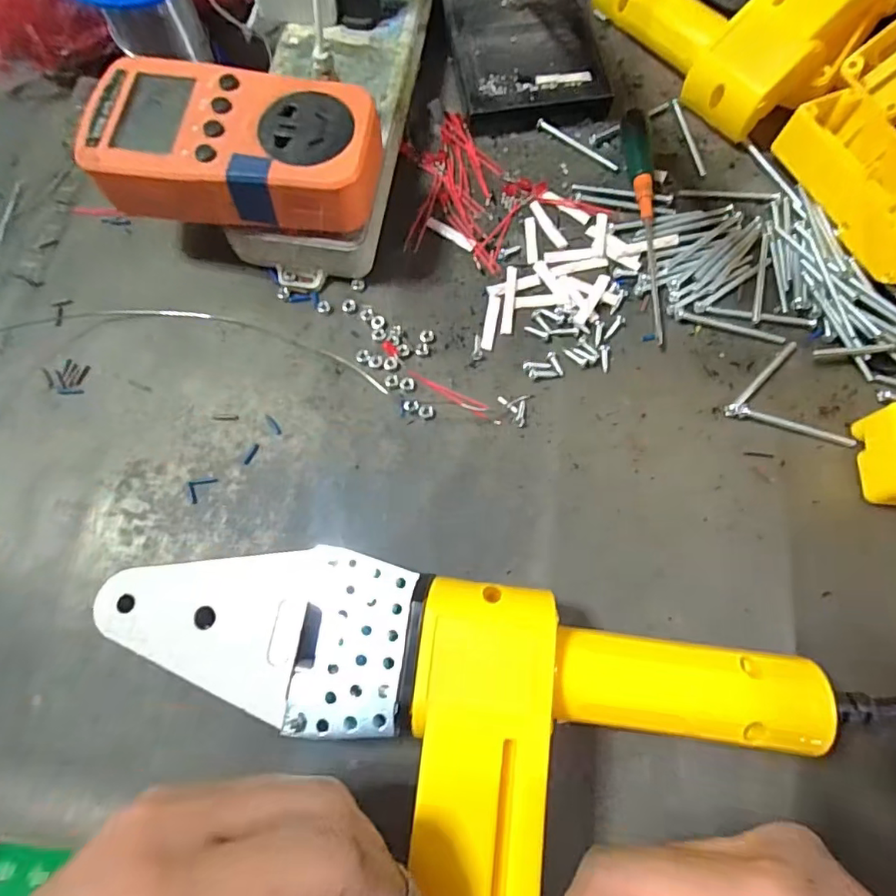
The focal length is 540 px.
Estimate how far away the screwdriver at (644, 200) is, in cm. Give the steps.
Opposite edges: (632, 108), (659, 347)
Real size across the line of sight ≈ 13.2 cm
Size in the image = √((659 - 632)² + (347 - 108)²) = 241 px
Distance from the camera = focal length × real size / size in the image = 540 × 13.2 / 241 = 29.6 cm
